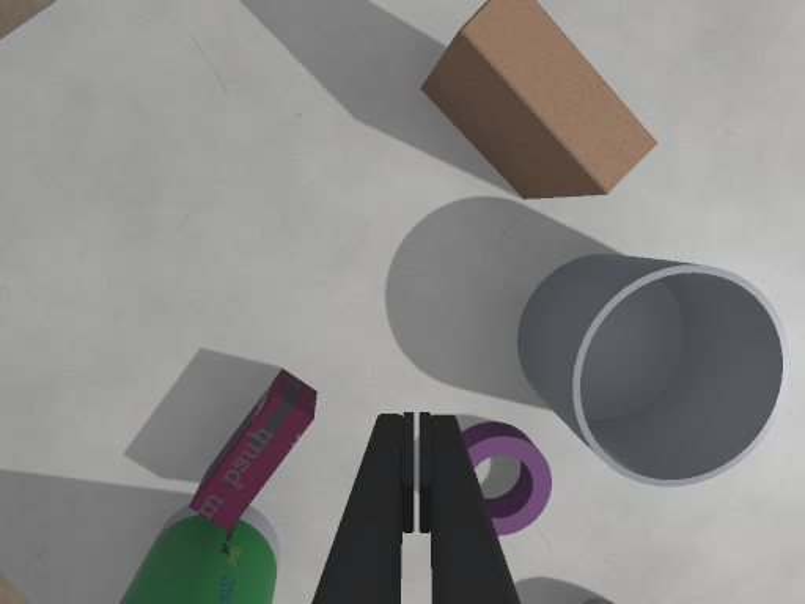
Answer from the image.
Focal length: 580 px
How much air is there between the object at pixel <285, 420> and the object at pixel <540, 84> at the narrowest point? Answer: 133 millimetres.
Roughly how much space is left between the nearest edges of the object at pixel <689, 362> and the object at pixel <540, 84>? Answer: 36 millimetres.
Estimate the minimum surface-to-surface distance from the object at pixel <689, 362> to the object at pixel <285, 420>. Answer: 98 millimetres.
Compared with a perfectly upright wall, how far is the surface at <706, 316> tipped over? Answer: 1°.
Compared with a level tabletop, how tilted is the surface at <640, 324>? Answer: 0°.
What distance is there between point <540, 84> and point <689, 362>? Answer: 167 millimetres.
